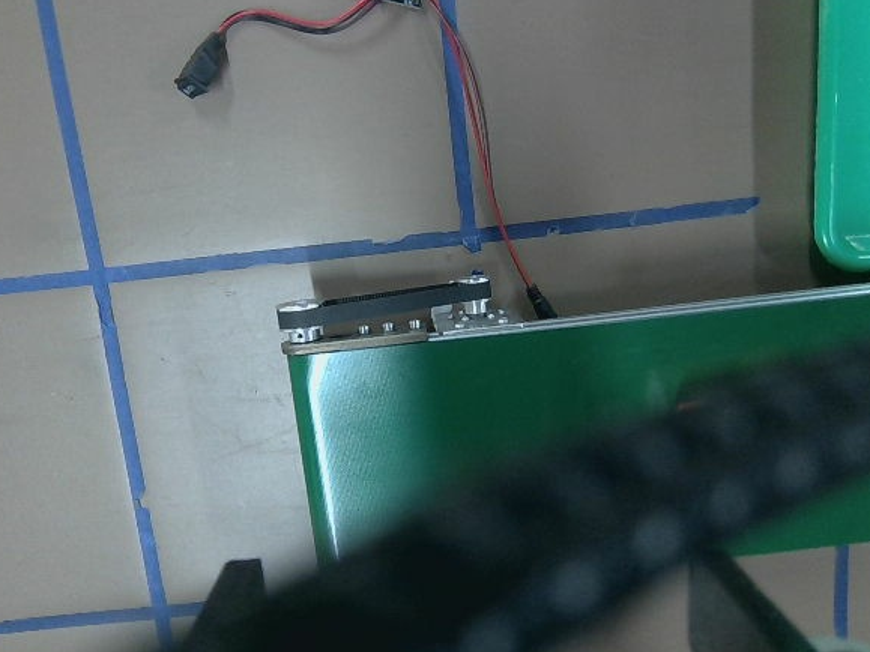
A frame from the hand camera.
Input: How far is the green tray at (854,131) beyond where the jaws currently end, along the gripper axis?
[A] 0.29 m
[B] 0.20 m
Output: A
Input: how do i move the hand so it points straight at the green tray at (854,131), left/right and up/down
[A] 0.26 m to the right, 0.14 m up
[B] 0.26 m to the right, 0.14 m down
[C] 0.26 m to the left, 0.14 m down
[D] 0.26 m to the left, 0.14 m up
Output: A
